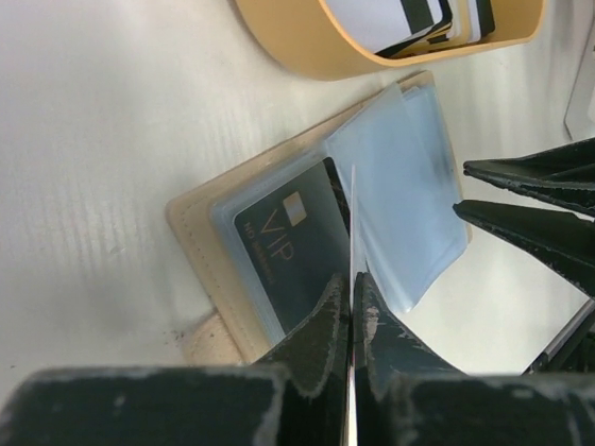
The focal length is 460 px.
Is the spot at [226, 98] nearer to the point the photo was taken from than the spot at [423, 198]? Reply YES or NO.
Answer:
YES
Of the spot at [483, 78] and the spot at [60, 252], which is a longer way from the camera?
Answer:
the spot at [483, 78]
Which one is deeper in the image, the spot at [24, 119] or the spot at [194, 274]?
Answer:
the spot at [194, 274]
